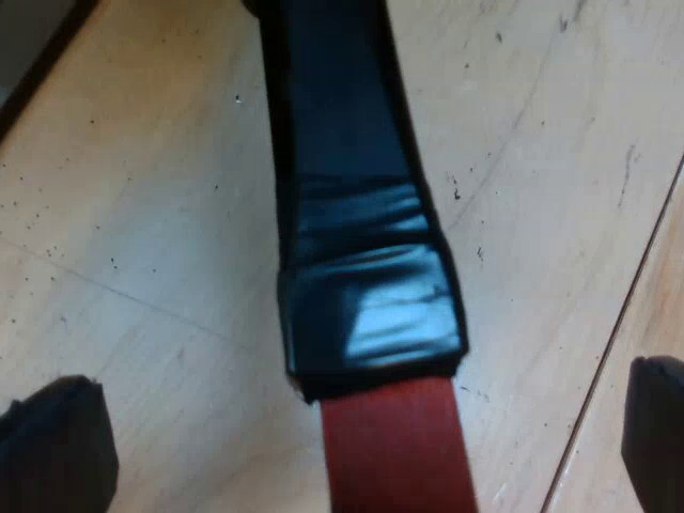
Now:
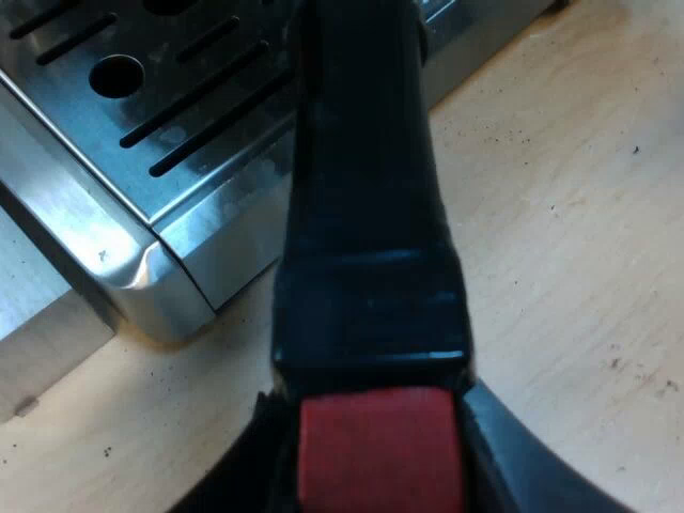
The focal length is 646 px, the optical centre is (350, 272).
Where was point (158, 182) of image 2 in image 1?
out of view
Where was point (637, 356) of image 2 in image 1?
hidden
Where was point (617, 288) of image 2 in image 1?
hidden
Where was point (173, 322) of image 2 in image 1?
out of view
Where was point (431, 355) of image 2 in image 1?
moved
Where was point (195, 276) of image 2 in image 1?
out of view
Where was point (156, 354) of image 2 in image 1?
out of view
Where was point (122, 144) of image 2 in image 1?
out of view
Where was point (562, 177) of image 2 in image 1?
[241, 58]
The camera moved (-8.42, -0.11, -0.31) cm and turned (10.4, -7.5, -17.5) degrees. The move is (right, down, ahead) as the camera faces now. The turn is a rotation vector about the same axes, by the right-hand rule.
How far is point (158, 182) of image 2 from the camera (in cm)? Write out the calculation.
Match in image 1: out of view, so can't triangulate
Depth by eye ~ 21.8 cm
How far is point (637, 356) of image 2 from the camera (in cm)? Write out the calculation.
Match in image 1: hidden, so can't triangulate
Depth by eye ~ 26.4 cm
